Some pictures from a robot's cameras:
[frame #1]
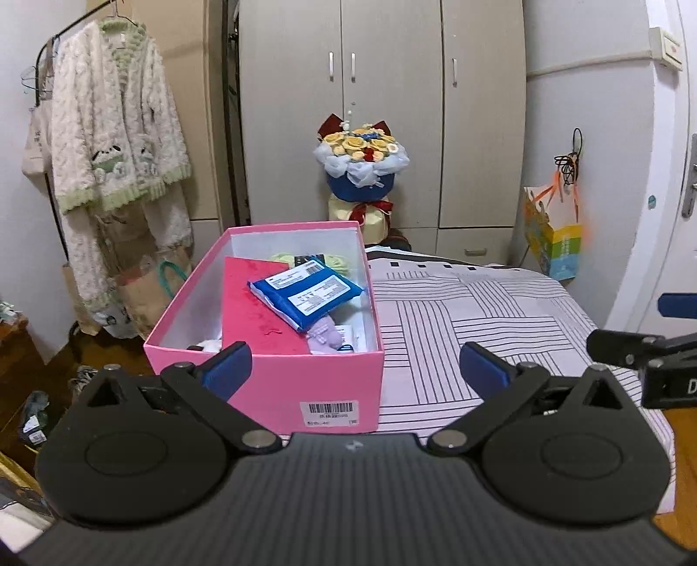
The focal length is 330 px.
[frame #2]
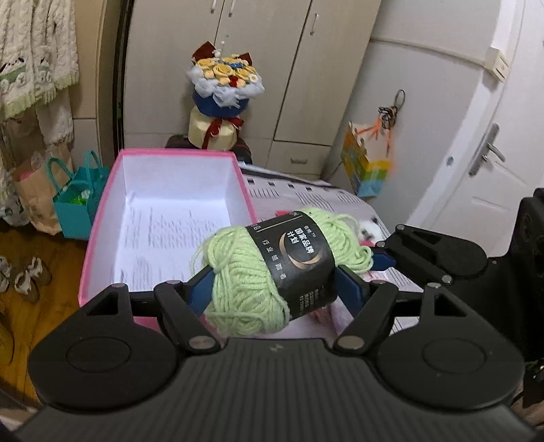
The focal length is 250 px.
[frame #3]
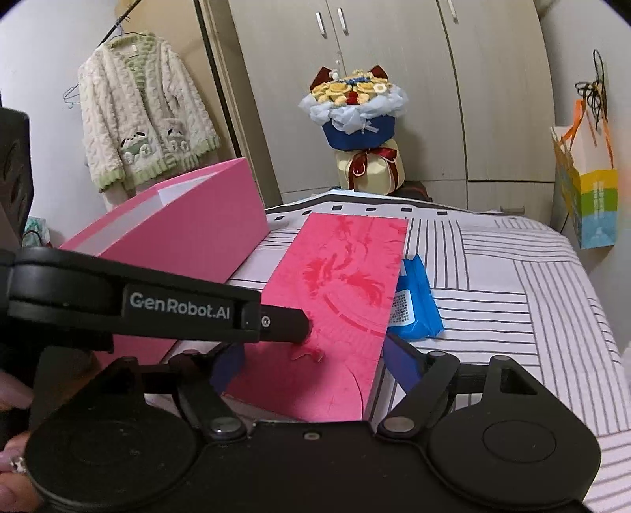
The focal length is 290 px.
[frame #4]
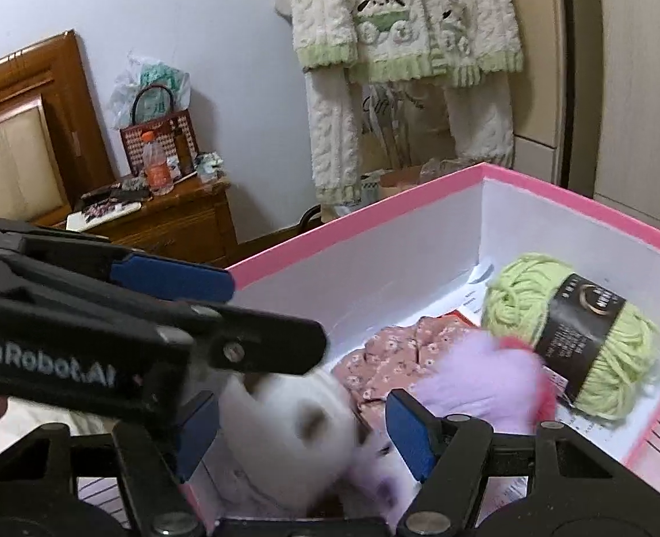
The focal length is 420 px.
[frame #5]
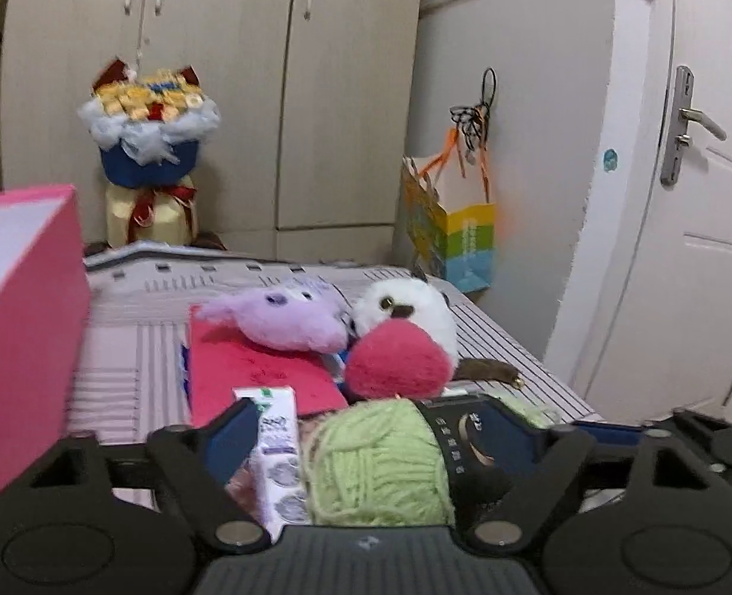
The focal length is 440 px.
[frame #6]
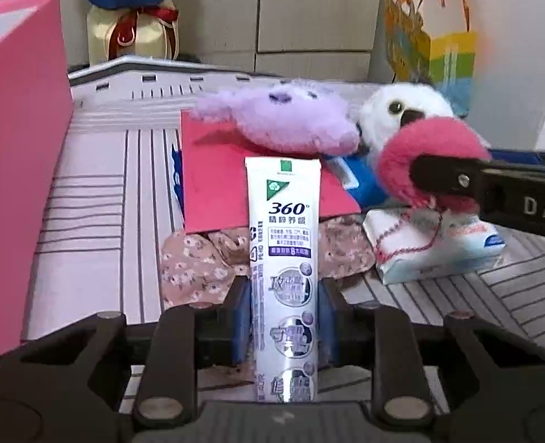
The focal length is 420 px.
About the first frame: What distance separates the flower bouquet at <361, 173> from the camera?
Around 0.828 m
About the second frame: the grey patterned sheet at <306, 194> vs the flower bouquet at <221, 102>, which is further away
The flower bouquet
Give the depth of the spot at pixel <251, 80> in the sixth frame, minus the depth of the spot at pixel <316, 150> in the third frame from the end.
-0.528 m
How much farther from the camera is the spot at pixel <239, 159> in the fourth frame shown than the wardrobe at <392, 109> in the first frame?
0.448 m
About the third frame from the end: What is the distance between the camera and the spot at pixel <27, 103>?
Around 0.995 m
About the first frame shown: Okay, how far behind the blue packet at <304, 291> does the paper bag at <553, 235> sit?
Around 0.383 m
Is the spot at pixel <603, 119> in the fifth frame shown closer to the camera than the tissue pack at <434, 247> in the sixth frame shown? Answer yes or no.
No
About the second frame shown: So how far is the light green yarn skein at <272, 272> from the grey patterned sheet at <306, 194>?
Around 0.500 m
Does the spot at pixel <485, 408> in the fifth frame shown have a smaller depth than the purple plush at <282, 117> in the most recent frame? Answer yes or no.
Yes
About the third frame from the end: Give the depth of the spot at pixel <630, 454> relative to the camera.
Around 0.202 m
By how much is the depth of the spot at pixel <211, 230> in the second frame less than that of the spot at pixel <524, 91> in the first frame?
0.547 m
